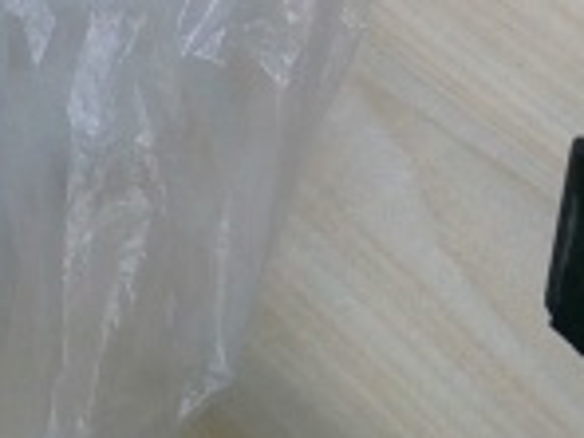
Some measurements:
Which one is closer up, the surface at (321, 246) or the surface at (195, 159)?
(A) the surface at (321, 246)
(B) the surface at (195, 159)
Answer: B
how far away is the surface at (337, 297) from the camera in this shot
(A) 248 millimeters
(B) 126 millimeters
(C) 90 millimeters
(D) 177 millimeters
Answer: D
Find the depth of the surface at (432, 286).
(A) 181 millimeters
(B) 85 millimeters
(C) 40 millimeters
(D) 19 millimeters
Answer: A
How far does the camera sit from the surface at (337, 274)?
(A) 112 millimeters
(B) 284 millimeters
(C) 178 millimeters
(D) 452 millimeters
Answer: C
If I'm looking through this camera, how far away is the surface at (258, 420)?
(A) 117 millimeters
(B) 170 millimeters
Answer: B
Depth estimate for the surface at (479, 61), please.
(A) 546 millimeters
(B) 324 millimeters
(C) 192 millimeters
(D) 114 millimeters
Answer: C
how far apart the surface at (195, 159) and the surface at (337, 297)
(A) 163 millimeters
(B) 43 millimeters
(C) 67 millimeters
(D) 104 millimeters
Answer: B
